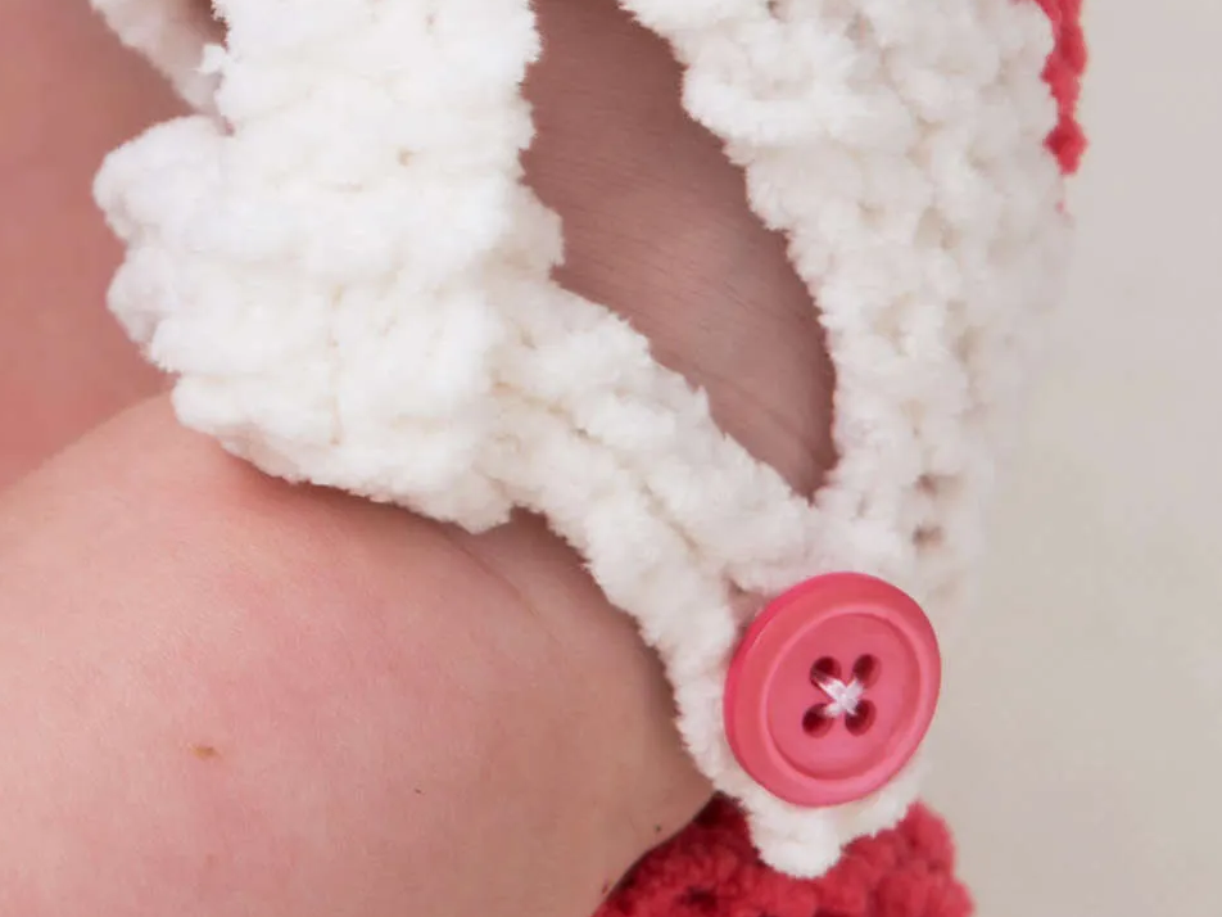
Please check if the pink button's width goes beyond 31 mm. True or false? false
Give the depth of the pink button relative to the camera. A rough figure will do. 236 mm
